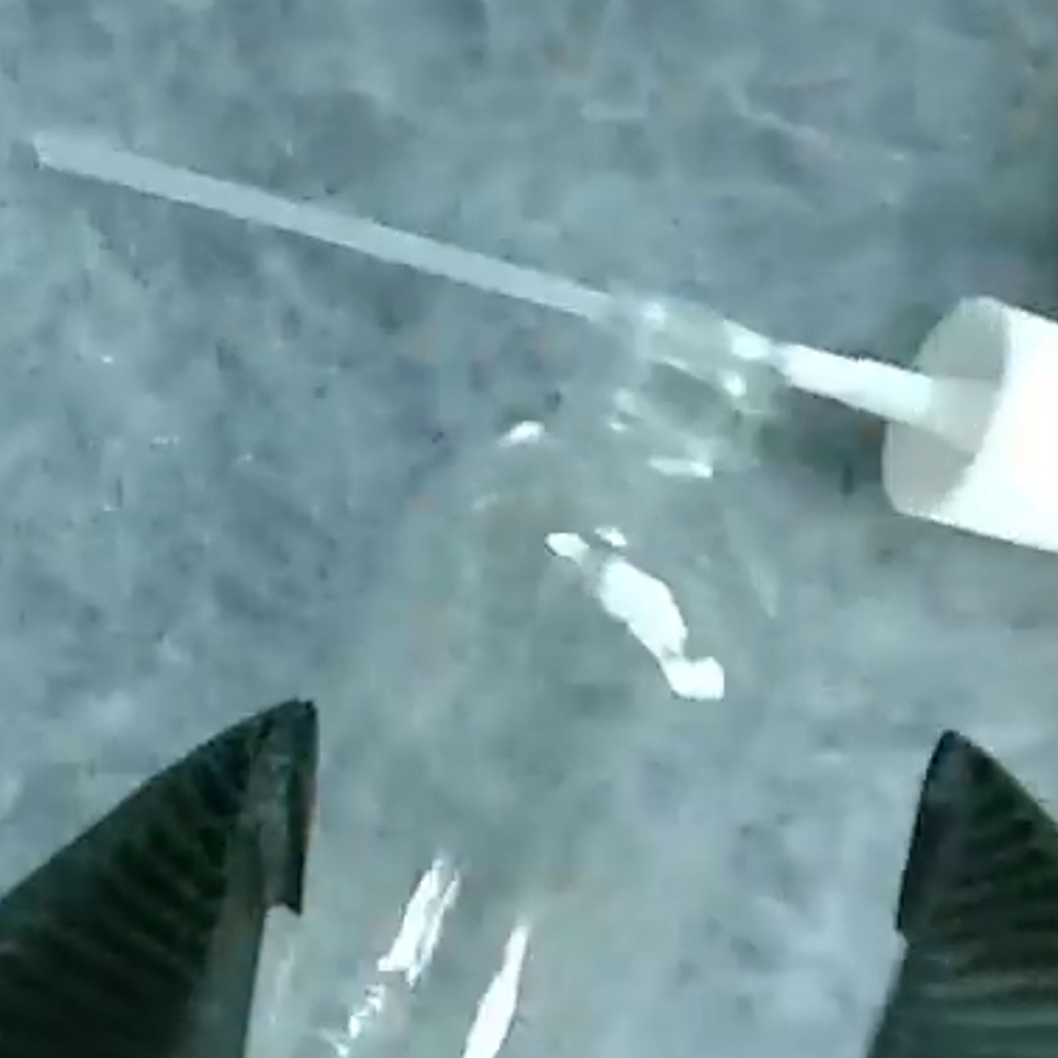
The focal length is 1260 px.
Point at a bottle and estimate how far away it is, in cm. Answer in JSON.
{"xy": [557, 658], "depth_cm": 14.6}
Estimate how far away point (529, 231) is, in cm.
13.6
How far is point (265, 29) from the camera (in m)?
0.132
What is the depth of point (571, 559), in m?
0.143
